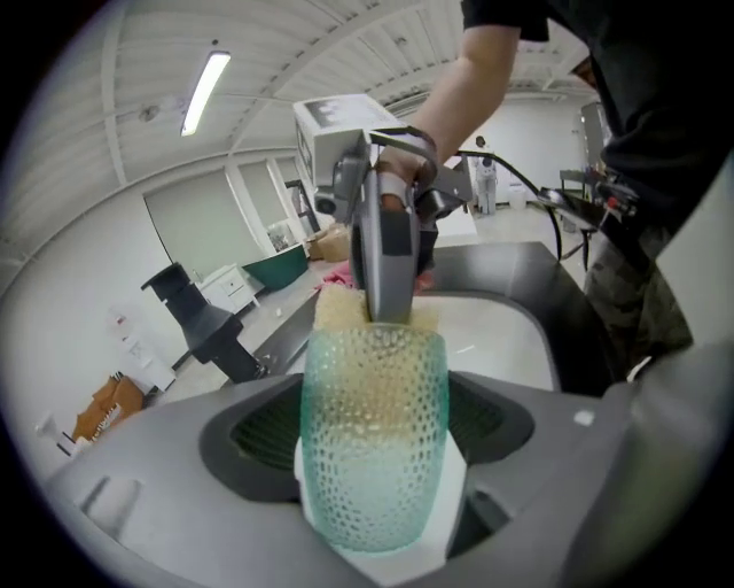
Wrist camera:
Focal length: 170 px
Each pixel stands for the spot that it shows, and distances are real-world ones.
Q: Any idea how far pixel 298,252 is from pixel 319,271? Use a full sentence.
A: The Euclidean distance from pixel 298,252 to pixel 319,271 measures 558 mm.
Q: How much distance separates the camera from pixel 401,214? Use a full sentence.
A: The estimated depth of pixel 401,214 from the camera is 104 mm.
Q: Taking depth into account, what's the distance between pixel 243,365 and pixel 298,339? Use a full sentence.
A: As the crow flies, pixel 243,365 to pixel 298,339 is 94 mm.
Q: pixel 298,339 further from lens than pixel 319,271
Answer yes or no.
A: no
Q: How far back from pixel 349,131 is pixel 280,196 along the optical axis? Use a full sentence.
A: Seen from the camera, pixel 280,196 lies further off than pixel 349,131 by about 3257 mm.
